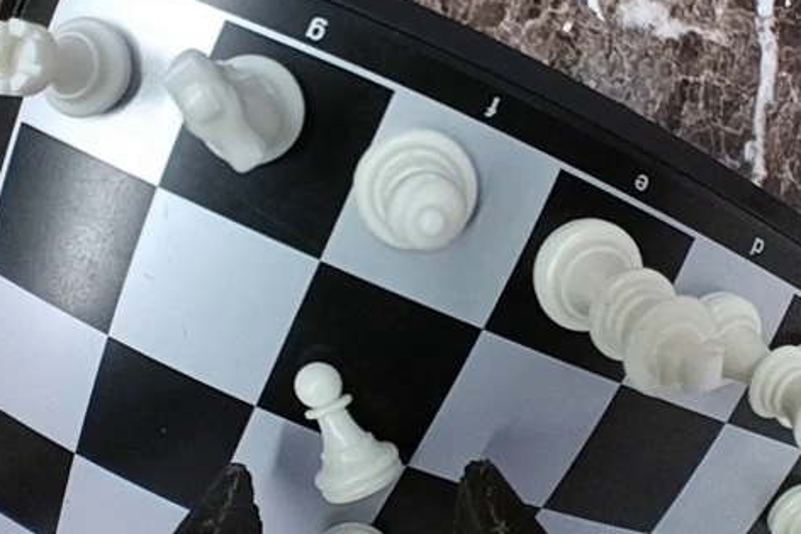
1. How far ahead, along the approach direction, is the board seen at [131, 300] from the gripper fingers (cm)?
2.1 cm along the approach axis.
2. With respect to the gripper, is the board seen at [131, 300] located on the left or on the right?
Left for the board seen at [131, 300].
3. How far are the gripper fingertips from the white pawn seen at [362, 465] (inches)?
0.3 in, roughly.
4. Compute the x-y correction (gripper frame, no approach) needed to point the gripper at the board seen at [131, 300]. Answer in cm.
You'd move 4.2 cm to the left and 2.6 cm up.
